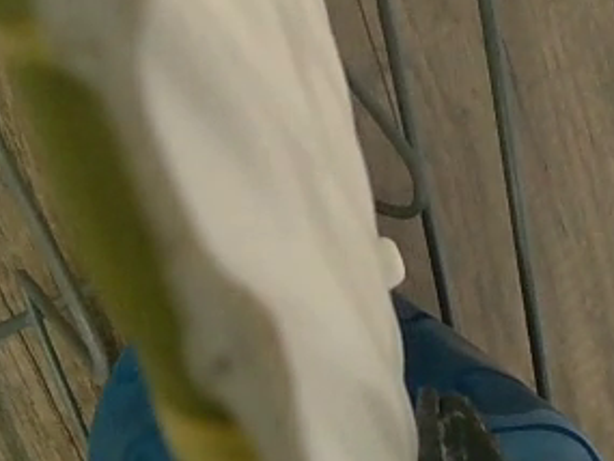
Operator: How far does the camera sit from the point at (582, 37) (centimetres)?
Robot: approximately 29.3 centimetres
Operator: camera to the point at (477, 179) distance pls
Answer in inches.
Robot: approximately 11.1 inches
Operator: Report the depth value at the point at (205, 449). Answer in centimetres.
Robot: approximately 6.6 centimetres
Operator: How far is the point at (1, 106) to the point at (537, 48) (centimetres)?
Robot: approximately 17.5 centimetres
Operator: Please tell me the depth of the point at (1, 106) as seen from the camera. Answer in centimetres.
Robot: approximately 19.9 centimetres
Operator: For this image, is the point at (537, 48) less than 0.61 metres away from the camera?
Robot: yep
